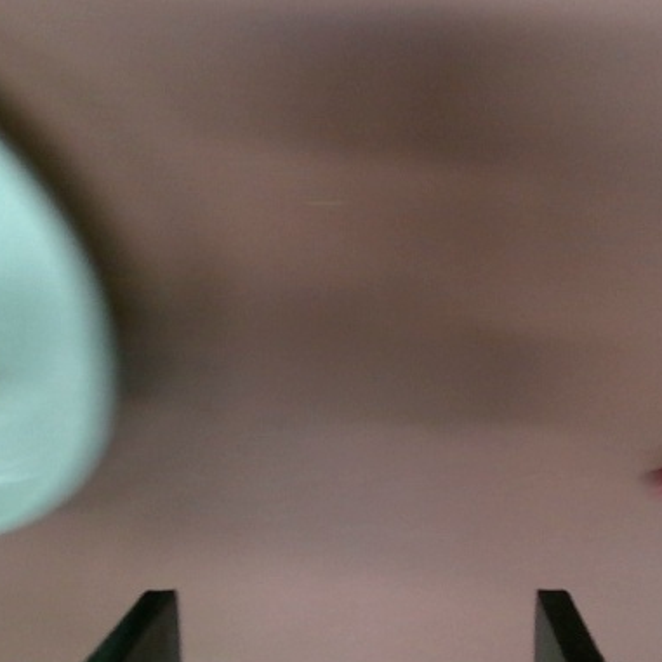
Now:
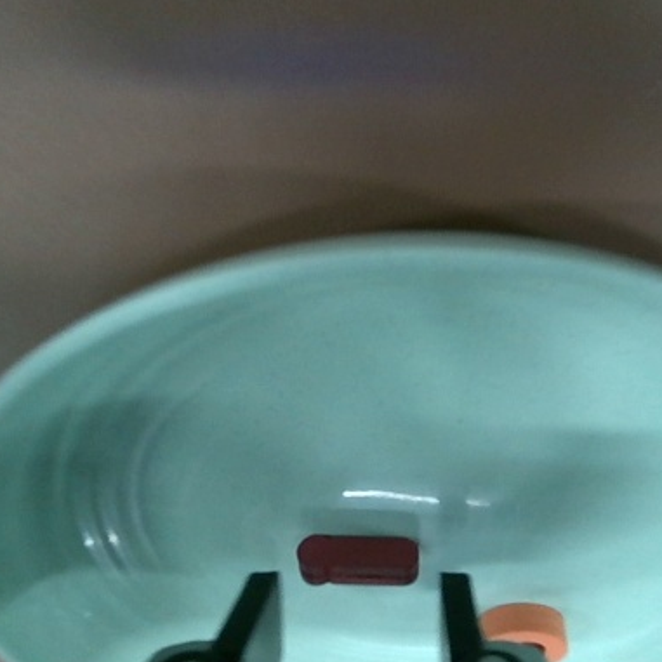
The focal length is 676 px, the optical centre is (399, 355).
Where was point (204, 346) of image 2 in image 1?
out of view
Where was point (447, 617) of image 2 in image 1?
on the gripper
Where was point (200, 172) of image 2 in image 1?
out of view
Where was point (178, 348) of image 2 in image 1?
out of view
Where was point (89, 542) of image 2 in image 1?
out of view
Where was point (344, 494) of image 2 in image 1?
out of view
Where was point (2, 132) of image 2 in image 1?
out of view
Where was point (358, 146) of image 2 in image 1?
out of view
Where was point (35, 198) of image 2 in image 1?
out of view
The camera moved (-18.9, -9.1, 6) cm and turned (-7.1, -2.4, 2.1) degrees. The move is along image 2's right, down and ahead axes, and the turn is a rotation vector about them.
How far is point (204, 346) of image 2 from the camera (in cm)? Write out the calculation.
In image 1: out of view, so can't triangulate
Depth by eye ~ 11.5 cm
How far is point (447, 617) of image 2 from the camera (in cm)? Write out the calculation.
In image 1: it moves with the camera, so can't triangulate
Depth by eye ~ 13.7 cm
